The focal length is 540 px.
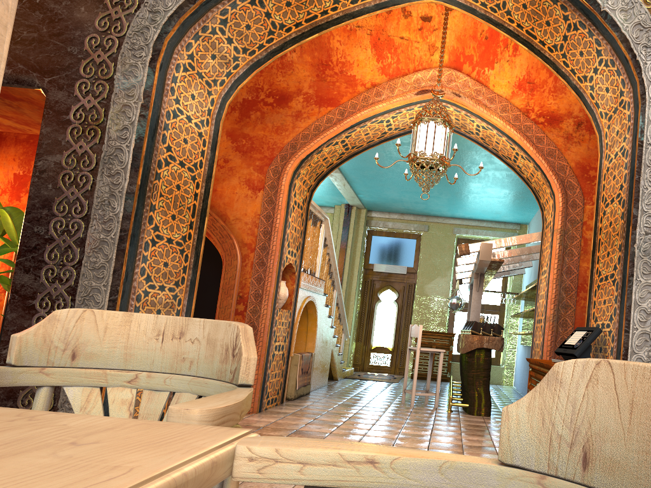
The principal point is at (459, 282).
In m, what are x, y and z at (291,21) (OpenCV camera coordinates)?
(-1.51, -2.34, 4.84)

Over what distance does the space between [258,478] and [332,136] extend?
22.9ft

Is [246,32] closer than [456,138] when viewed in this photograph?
Yes

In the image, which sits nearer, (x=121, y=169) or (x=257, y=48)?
(x=121, y=169)

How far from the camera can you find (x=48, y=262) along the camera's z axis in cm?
382

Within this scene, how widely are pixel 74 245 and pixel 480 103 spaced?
5.00 m

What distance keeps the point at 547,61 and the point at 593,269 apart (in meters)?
2.04

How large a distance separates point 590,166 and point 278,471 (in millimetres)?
6999

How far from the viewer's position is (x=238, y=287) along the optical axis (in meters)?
7.03

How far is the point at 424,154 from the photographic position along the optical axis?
6065 mm

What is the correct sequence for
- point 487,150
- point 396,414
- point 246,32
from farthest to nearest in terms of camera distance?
point 487,150 > point 396,414 > point 246,32

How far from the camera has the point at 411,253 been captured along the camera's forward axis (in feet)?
49.6

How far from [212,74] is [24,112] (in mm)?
1538

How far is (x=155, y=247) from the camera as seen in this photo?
13.8 ft

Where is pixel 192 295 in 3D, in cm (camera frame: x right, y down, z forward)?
(-238, 12, 489)

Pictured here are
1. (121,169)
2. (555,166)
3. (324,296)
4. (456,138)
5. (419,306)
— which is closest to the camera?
(121,169)

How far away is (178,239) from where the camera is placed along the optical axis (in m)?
4.55

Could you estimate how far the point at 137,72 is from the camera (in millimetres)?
3875

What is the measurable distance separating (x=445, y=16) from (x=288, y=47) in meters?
2.16

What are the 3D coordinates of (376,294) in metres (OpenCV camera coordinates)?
(-2.22, 0.33, 15.08)

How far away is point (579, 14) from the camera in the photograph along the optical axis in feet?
13.8

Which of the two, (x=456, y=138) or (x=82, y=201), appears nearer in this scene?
(x=82, y=201)

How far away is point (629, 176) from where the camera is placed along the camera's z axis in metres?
4.08
